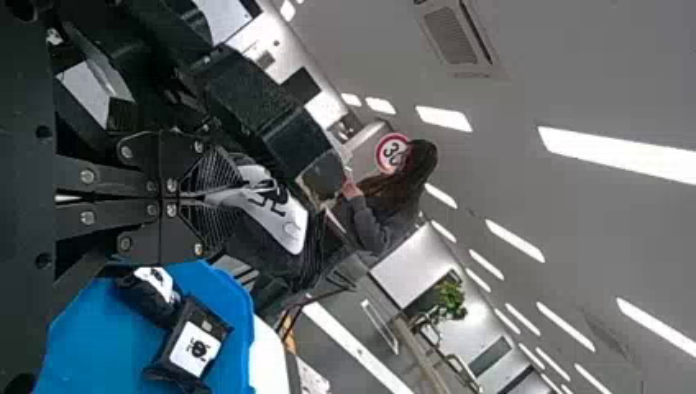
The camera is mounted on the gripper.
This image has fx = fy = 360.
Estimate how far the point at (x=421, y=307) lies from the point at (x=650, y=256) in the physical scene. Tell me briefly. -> About 5.48 m.
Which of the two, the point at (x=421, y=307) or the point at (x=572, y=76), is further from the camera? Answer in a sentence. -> The point at (x=421, y=307) is further away.
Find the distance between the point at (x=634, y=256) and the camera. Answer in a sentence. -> It's roughly 3.12 m from the lens.
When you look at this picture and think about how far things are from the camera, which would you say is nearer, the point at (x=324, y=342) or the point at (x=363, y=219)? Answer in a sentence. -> The closer one is the point at (x=363, y=219).
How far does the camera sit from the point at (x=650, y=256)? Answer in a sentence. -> I'd estimate 2.94 m.
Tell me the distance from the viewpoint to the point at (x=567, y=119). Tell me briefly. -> Close to 2.65 m.
